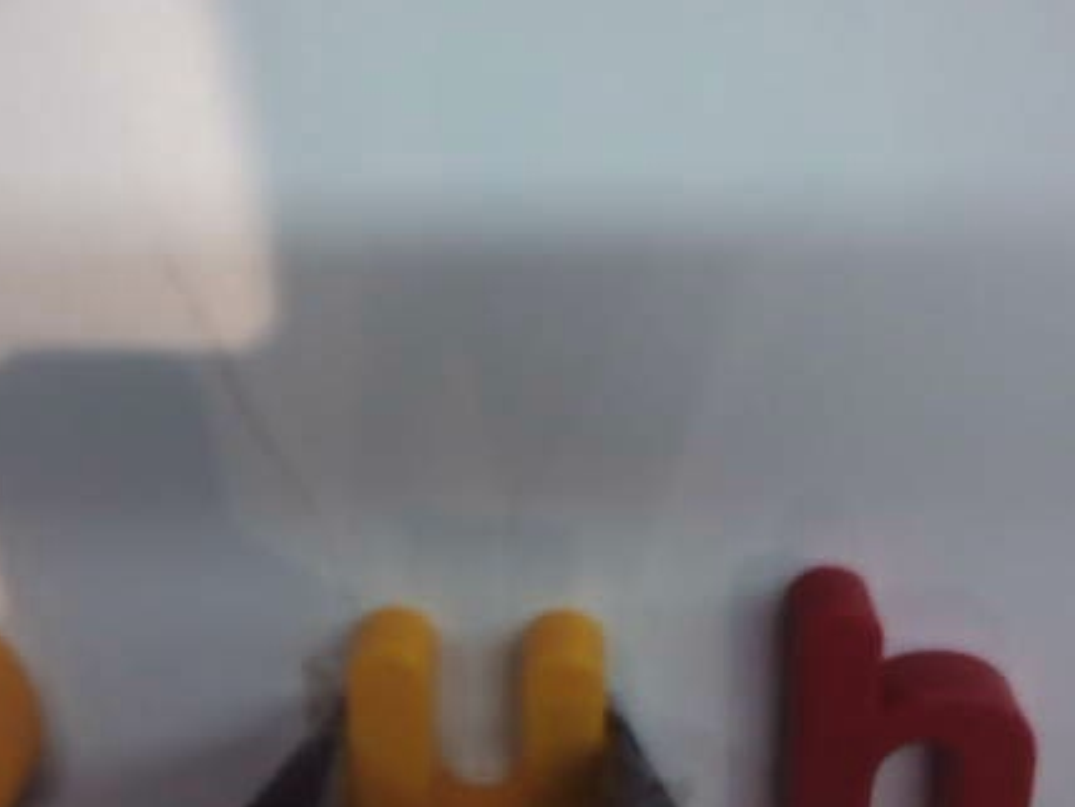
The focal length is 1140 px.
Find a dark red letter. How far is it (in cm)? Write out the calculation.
Pixel: (855, 707)
Endpoints: (784, 732), (1031, 732)
Apparent size = 1031 - 784 = 247 px
Real size ≈ 2.0 cm
Distance = focal length * real size / apparent size = 1140 * 2.0 / 247 = 9.2 cm
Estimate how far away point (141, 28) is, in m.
0.081
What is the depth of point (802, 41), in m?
0.081
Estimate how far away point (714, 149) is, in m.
0.084
